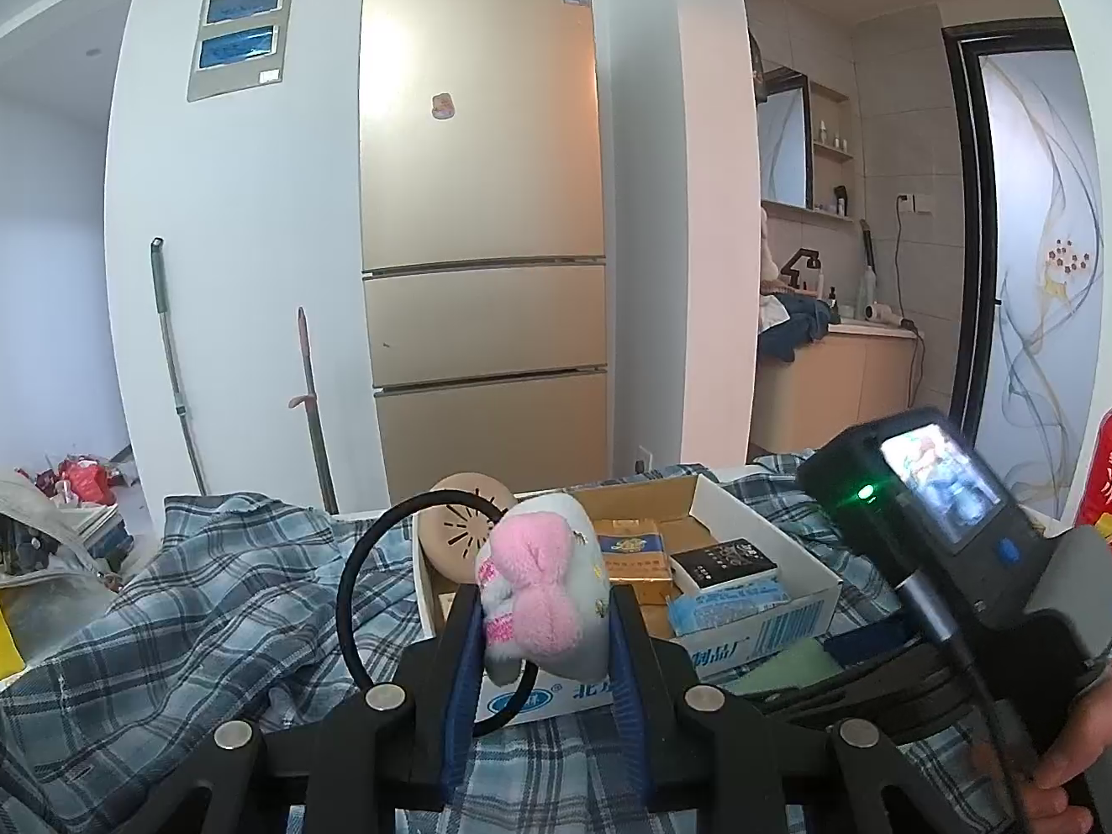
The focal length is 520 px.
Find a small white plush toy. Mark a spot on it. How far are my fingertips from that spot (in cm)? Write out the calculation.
Where the fingertips would meet: at (546, 600), depth: about 13.1 cm
Small white plush toy: at (540, 564), depth: about 10.6 cm
Ahead = object depth - fingertip depth = 10.6 - 13.1 = -2.5 cm
Right of the fingertips: about -0.1 cm
Down from the fingertips: about -1.4 cm
Total distance = sqrt(ahead^2 + right^2 + down^2) = sqrt((-2.5)^2 + (-0.1)^2 + (-1.4)^2) = 2.9 cm
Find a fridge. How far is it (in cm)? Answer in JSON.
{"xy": [480, 105], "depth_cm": 87.3}
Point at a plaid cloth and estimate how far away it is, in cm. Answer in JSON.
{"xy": [209, 662], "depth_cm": 23.2}
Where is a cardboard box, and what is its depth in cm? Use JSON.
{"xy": [695, 510], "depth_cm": 43.0}
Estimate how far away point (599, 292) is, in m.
1.088
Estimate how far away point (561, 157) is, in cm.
96.0
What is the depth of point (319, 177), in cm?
123.9
